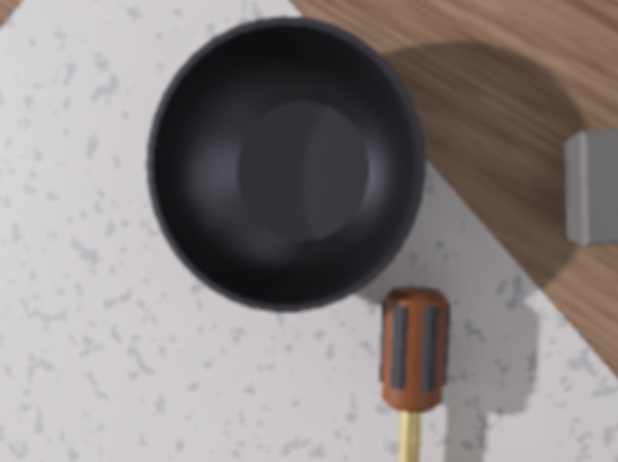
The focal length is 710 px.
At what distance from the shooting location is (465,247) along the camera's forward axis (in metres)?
0.287

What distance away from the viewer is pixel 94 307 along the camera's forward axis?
33.0 cm

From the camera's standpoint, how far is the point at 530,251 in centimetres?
28.2

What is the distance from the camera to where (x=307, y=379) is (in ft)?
1.005

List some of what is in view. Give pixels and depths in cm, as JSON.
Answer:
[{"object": "screwdriver", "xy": [412, 374], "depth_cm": 26.9}, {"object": "bowl", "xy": [286, 163], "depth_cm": 30.0}]

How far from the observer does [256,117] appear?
0.302 m
